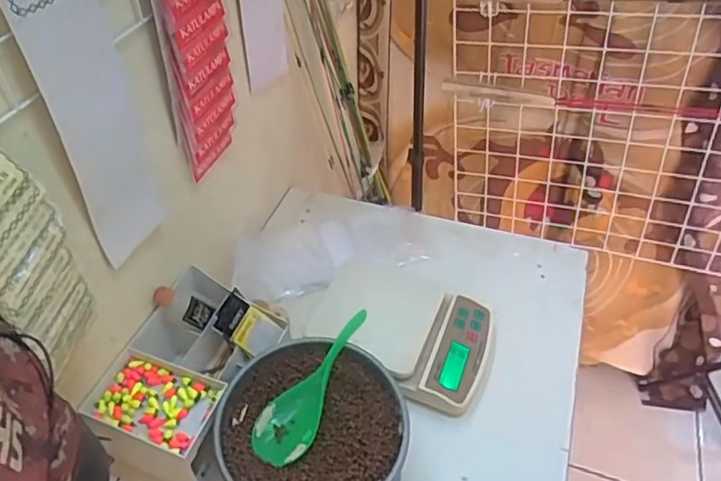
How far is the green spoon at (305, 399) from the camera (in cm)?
65.1
